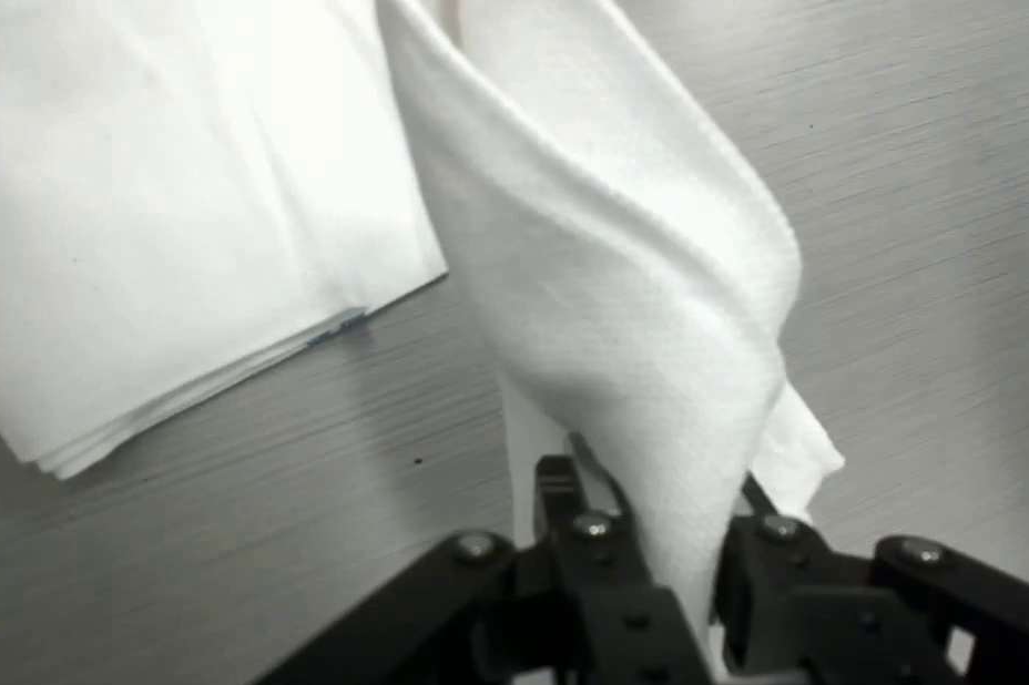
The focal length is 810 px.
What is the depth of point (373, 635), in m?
0.100
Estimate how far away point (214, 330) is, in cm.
28.0
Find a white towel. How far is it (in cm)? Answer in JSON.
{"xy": [620, 247], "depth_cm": 13.9}
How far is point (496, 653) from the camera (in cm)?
11.8
